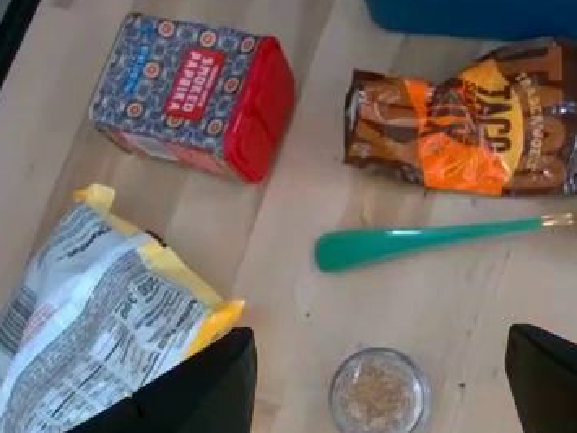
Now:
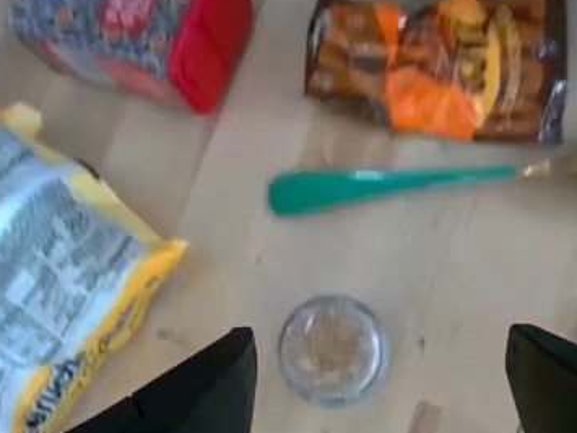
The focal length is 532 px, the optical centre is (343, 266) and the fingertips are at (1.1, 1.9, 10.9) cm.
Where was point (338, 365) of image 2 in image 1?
[384, 412]
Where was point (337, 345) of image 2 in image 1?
[382, 394]
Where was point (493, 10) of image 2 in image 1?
[513, 77]
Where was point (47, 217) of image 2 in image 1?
[124, 283]
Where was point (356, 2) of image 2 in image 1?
[388, 77]
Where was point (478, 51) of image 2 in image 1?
[502, 114]
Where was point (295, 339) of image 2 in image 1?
[344, 389]
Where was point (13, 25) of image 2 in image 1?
[93, 118]
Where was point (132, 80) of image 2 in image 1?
[192, 159]
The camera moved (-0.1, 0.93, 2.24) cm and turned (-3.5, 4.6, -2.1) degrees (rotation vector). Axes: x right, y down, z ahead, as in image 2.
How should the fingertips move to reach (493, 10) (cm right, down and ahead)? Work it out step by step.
In image 1: (513, 77)
Lens distortion: small
Corrected for the turn = (513, 77) rotated by (3.5, -4.6, 2.1) degrees = (478, 50)
Parallax in y = 50 − 10 = 40 px
Pixels from centre = 50 − 266 = -216 px
Depth = (focal length × move down − pixels from centre × move ahead) ÷ parallax = (532 × 0.93 − (-216) × 2.24) ÷ 40 = (494.76 − (-483.84)) ÷ 40 = 978.6 ÷ 40 = 24.5 cm
Right of the camera = (x − centre x) × depth ÷ focal length = (493 − 343) × 24.5 ÷ 532 = 6.9 cm
Down from the camera = (y − centre y) × depth ÷ focal length = (10 − 266) × 24.5 ÷ 532 = -11.8 cm
Offset = (right, down, depth) − fingertips = (6.9, -11.8, 24.5) − (1.1, 1.9, 10.9) = (5.8, -13.7, 13.6) cm
Is that point where the fingertips would close? no
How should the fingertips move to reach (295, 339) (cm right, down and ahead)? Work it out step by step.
In image 1: (344, 389)
Lens distortion: small
Corrected for the turn = (344, 389) rotated by (3.5, -4.6, 2.1) degrees = (298, 355)
Parallax in y = 355 − 339 = 16 px
Pixels from centre = 355 − 266 = 89 px
Depth = (focal length × move down − pixels from centre × move ahead) ÷ parallax = (532 × 0.93 − 89 × 2.24) ÷ 16 = (494.76 − 199.36) ÷ 16 = 295.4 ÷ 16 = 18.5 cm
Right of the camera = (x − centre x) × depth ÷ focal length = (295 − 343) × 18.5 ÷ 532 = -1.7 cm
Down from the camera = (y − centre y) × depth ÷ focal length = (339 − 266) × 18.5 ÷ 532 = 2.5 cm
Offset = (right, down, depth) − fingertips = (-1.7, 2.5, 18.5) − (1.1, 1.9, 10.9) = (-2.8, 0.6, 7.6) cm
Is that point where the fingertips would close? no
